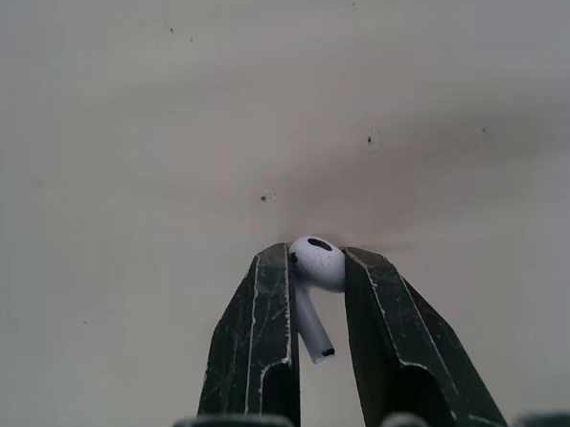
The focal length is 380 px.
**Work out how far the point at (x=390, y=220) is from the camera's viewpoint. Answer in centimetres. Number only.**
10.5

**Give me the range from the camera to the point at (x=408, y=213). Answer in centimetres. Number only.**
10.5

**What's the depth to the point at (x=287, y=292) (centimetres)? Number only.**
7.2

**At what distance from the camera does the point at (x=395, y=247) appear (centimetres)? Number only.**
10.6

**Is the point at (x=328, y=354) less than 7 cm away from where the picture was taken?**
no

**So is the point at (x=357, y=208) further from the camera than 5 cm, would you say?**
yes

